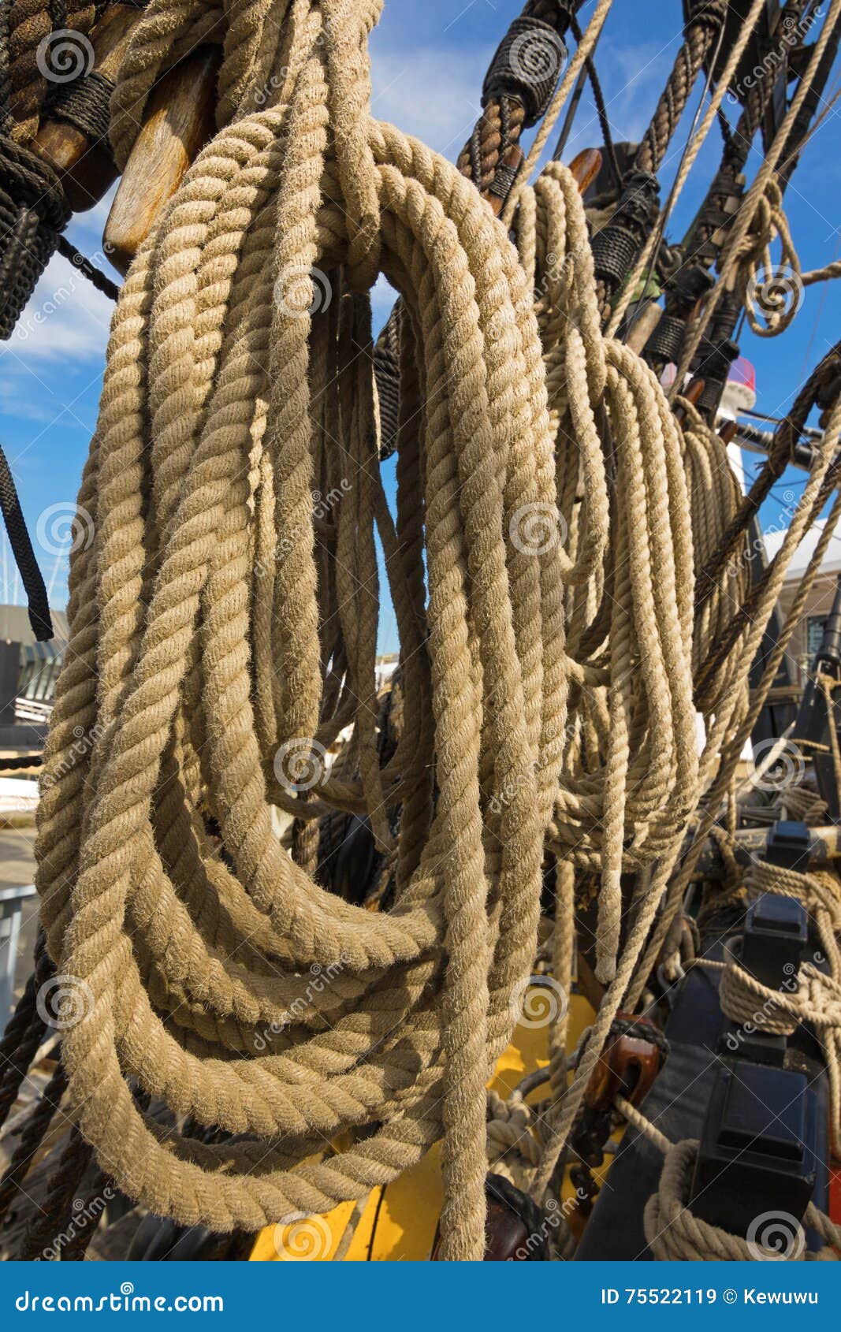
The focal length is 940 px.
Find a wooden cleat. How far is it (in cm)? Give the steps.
Location: (163, 152)
Edge pixels: (112, 262), (211, 48)
Apparent size = √((211 − 112)² + (262 − 48)²) = 236 px
Real size ≈ 16.8 cm
Distance from the camera = focal length × real size / apparent size = 940 × 16.8 / 236 = 66.9 cm
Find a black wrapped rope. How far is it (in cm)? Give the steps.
Location: (526, 67)
Edge pixels: (524, 127), (538, 19)
Apparent size = √((538 − 524)² + (127 − 19)²) = 109 px
Real size ≈ 13.3 cm
Distance from the camera = focal length × real size / apparent size = 940 × 13.3 / 109 = 114.7 cm
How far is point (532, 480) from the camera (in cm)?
62.5
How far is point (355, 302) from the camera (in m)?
0.707
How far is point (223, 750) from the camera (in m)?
0.542
